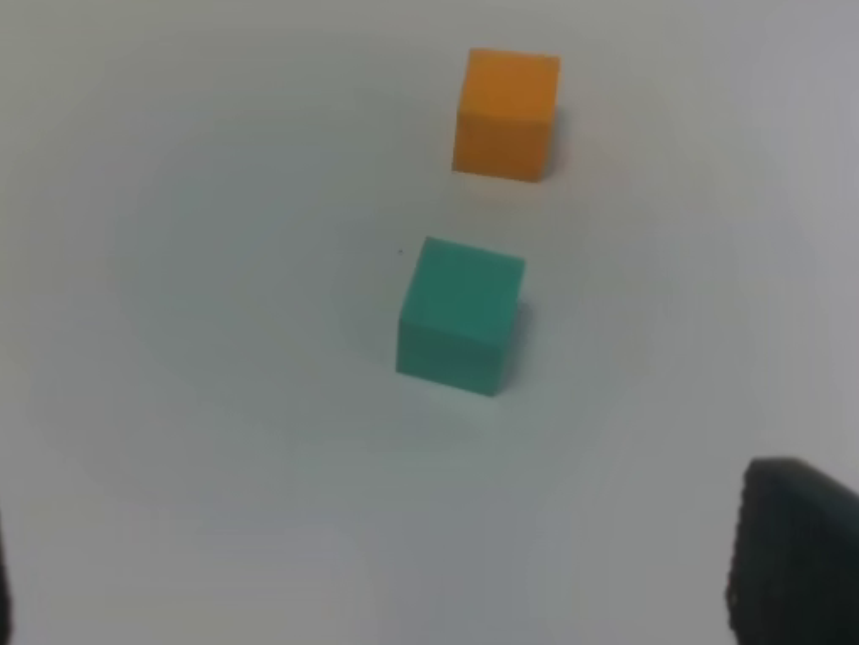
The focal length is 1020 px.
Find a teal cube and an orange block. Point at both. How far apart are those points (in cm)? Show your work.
Teal cube: at (459, 314), depth ≈ 37.8 cm
Orange block: at (511, 88), depth ≈ 44.6 cm
Gap in the image plane ≈ 10.1 cm
Depth gap = 44.6 - 37.8 = 6.8 cm
Distance = √(gap in the image plane² + depth gap²) = √(10.1² + 6.8²) = 12.2 cm
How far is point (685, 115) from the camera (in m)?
0.49
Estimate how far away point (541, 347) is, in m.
0.41
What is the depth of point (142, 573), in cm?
36.0
